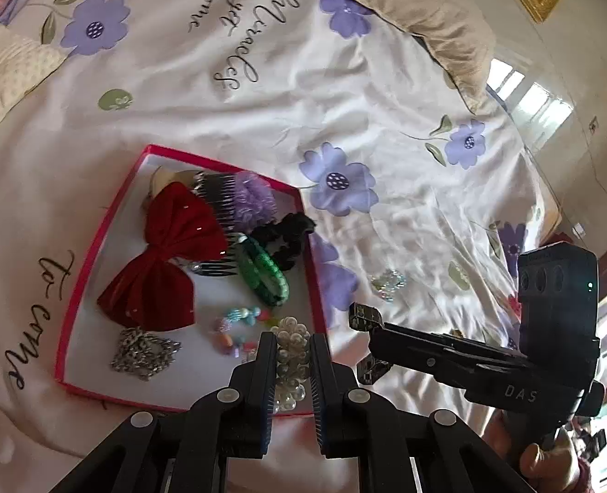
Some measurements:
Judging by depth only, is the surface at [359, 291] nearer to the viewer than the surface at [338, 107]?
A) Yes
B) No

A) Yes

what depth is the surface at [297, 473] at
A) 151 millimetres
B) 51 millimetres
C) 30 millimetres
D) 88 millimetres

A) 151 millimetres

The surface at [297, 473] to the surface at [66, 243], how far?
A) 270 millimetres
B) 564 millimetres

A) 270 millimetres

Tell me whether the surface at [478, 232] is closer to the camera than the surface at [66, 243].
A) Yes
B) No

B) No

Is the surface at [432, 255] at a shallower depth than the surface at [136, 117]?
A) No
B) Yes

A) No

